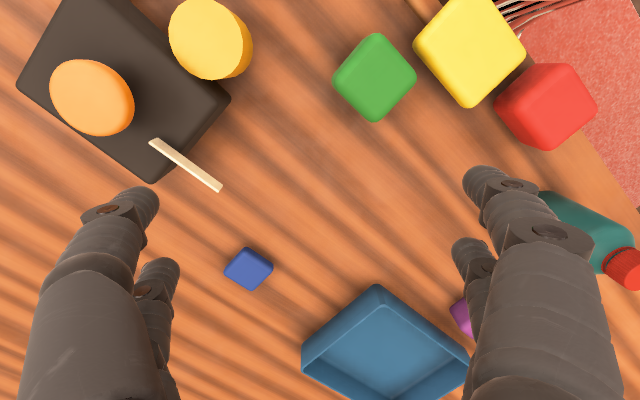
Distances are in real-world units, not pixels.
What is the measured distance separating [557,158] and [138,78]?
45.1 centimetres

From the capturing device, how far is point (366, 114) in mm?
273

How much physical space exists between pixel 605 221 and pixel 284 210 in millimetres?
337

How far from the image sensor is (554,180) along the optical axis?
1.186 feet

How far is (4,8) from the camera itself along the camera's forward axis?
0.266 meters

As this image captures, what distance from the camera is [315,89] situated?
1.004 feet

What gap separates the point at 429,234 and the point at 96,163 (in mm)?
412

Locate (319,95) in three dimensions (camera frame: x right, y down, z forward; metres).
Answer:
(-0.001, -0.111, 0.309)

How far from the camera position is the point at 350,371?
1.605ft

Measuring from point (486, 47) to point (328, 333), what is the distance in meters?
0.392

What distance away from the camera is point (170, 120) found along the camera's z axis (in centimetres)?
25.5

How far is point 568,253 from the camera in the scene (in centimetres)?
6.5

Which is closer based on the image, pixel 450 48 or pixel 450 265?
pixel 450 48

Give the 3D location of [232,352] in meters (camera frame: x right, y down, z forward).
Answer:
(-0.140, 0.243, 0.464)

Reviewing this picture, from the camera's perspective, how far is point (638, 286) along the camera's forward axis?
263 mm

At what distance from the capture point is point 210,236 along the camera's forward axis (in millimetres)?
374

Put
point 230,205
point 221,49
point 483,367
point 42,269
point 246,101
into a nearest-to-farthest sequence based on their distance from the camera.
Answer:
point 483,367
point 221,49
point 246,101
point 230,205
point 42,269

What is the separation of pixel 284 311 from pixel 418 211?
0.242 metres

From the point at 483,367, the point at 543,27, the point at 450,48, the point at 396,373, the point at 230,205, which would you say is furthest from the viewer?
the point at 543,27

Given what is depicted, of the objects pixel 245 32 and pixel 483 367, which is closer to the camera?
pixel 483 367

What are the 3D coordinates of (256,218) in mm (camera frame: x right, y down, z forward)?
(-80, 23, 366)

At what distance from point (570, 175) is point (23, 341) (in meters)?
0.795

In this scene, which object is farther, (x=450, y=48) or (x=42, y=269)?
(x=42, y=269)
